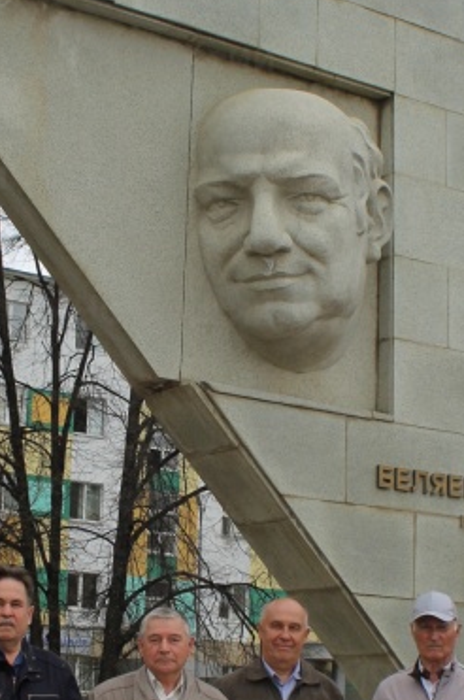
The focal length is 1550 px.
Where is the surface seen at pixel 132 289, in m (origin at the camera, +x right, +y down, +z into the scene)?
(-0.41, -0.25, 6.42)

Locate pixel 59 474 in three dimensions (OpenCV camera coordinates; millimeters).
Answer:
(-1897, 1368, 16975)

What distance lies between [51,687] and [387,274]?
9.13ft

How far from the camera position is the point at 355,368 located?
23.4 ft

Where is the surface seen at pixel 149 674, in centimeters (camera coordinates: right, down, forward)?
(-29, 116, 553)

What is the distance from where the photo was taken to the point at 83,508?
3139cm

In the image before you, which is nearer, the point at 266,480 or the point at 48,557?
the point at 266,480

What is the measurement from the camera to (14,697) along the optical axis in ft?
17.1

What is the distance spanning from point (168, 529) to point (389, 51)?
10624 mm

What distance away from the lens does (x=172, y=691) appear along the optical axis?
5508 mm

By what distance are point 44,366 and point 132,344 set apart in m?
16.6

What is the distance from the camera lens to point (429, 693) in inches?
230

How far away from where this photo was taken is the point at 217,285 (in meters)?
6.63

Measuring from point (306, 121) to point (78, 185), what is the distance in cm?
108

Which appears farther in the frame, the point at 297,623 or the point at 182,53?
the point at 182,53

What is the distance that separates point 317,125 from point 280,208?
415 millimetres

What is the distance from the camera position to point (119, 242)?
642cm

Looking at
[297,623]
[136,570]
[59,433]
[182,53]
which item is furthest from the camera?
[136,570]

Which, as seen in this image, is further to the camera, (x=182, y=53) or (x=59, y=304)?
(x=59, y=304)

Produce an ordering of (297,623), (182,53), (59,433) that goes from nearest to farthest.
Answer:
(297,623) < (182,53) < (59,433)

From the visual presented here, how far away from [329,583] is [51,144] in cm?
222

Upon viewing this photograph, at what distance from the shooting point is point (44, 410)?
23.2m

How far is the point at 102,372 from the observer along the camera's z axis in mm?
19385
